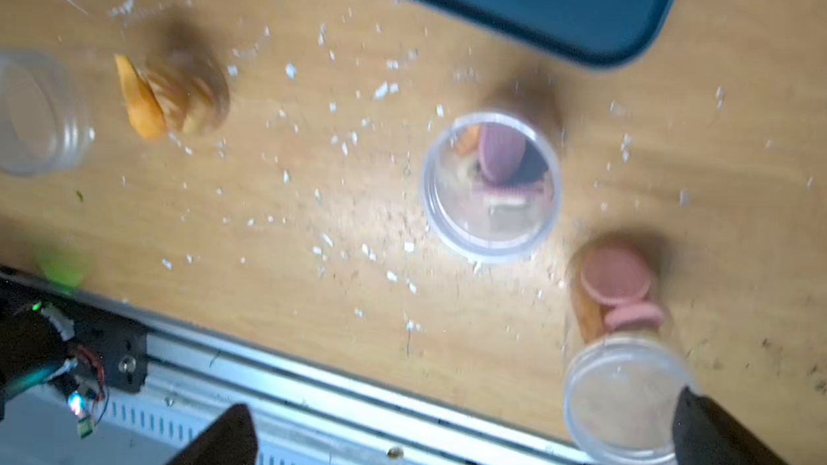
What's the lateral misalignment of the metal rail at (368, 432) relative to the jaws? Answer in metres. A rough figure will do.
0.08 m left.

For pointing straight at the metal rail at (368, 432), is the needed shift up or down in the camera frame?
Down.

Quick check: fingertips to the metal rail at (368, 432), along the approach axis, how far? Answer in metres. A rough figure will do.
Approximately 0.19 m.

